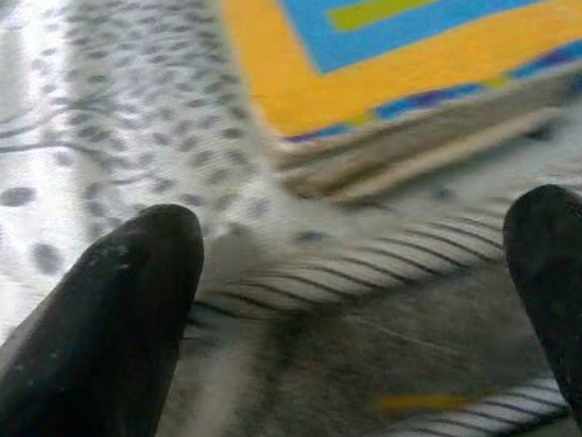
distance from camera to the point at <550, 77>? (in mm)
102 mm

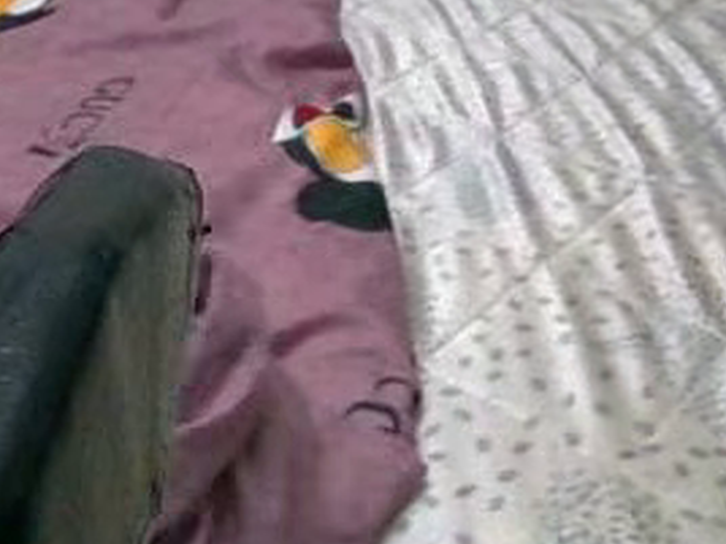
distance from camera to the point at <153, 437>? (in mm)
92 mm

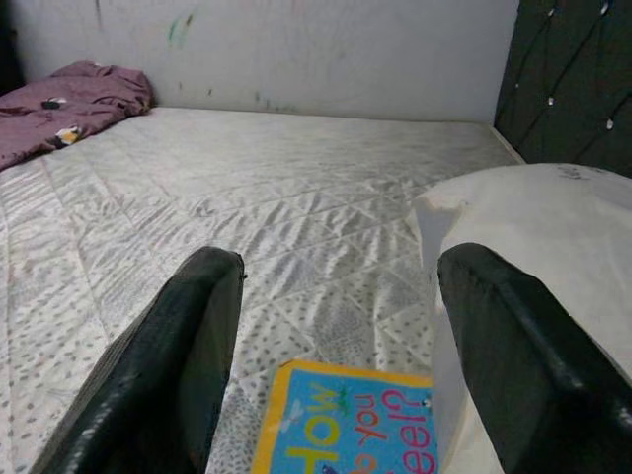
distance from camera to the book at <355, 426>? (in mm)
381 mm

